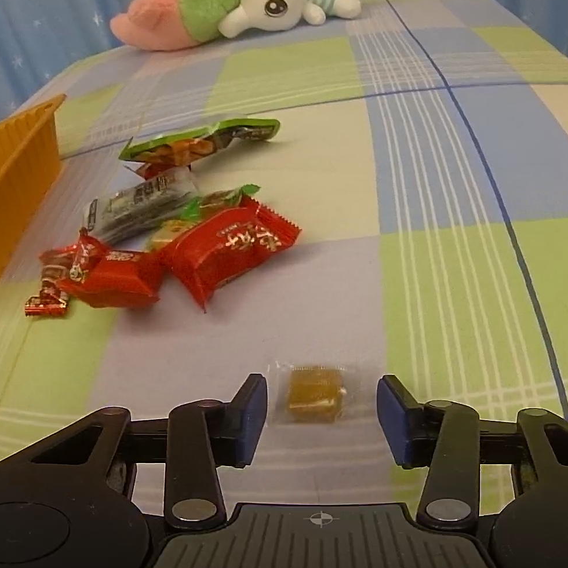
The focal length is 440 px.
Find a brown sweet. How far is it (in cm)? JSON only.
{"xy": [316, 388], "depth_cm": 16.9}
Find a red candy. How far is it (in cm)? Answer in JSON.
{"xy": [242, 237], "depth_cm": 21.4}
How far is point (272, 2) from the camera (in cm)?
47.4
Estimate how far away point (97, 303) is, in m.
0.211
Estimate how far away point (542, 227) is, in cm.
21.9
